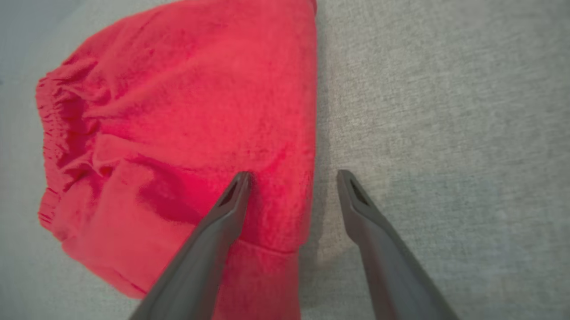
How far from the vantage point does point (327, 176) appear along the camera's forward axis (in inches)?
4.29

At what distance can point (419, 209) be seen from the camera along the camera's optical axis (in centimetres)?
9.4

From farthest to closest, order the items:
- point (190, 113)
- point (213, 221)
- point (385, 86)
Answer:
point (190, 113) → point (385, 86) → point (213, 221)

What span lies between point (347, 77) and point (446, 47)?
0.045 m

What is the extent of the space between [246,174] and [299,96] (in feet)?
0.152

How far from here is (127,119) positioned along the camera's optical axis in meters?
0.154

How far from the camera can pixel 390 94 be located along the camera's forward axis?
103 millimetres

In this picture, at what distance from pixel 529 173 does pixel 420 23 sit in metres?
0.080

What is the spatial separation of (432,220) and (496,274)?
0.100ft

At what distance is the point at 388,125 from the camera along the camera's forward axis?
102 millimetres

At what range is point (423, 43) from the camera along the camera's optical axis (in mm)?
101

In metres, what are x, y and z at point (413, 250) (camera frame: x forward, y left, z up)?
(0.093, -0.056, -0.039)

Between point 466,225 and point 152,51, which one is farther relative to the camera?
point 152,51

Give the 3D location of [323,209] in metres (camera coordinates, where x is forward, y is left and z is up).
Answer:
(0.108, -0.020, -0.025)

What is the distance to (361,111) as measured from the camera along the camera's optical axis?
0.106m

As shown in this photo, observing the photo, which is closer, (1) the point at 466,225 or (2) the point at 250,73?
(1) the point at 466,225

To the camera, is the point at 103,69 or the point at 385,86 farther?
the point at 103,69

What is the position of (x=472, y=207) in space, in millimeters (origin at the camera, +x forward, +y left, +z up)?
(87, -77, -20)

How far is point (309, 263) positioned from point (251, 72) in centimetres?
10.3

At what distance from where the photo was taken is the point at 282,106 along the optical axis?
0.367ft

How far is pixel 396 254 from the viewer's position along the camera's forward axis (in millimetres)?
65

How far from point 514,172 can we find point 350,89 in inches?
2.97

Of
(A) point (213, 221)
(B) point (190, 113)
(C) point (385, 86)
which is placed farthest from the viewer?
(B) point (190, 113)
